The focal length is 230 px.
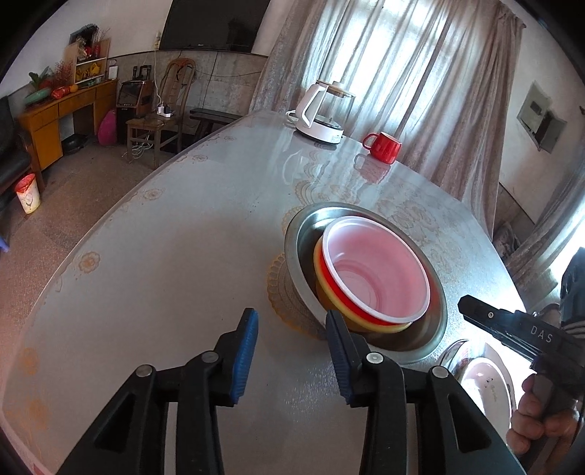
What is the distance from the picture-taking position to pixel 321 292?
16.6 cm

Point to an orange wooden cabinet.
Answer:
[48,144]

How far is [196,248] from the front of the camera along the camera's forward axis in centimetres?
20.2

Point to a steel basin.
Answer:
(303, 250)

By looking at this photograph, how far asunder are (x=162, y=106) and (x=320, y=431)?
7.520 ft

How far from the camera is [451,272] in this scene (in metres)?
0.336

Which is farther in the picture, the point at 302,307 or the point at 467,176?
the point at 467,176

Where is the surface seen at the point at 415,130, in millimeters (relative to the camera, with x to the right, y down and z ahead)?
(1015, -1014, 1408)

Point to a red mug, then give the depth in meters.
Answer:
[384,145], 0.598 meters

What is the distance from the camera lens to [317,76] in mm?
1313

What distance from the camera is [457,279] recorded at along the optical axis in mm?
329

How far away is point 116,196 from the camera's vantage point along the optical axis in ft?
3.933

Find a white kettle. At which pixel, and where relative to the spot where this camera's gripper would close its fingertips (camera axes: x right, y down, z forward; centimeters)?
(322, 109), offset (8.5, -42.1, 37.0)

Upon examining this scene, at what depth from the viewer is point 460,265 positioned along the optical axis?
0.369 metres

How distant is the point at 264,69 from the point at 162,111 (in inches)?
37.69

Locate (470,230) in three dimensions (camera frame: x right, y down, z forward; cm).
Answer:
(59.4, -8.2, 56.3)

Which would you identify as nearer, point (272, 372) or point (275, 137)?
point (272, 372)

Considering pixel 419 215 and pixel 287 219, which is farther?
pixel 419 215

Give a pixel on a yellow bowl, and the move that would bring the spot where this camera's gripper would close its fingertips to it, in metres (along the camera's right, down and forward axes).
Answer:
(329,296), offset (0.029, -0.005, 0.030)

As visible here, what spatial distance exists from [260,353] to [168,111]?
2157 mm

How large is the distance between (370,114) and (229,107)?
1197mm

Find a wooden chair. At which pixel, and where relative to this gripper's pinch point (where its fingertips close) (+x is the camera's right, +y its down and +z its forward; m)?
(144,123), offset (-1.207, -1.128, 1.199)

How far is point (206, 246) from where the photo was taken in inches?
8.19
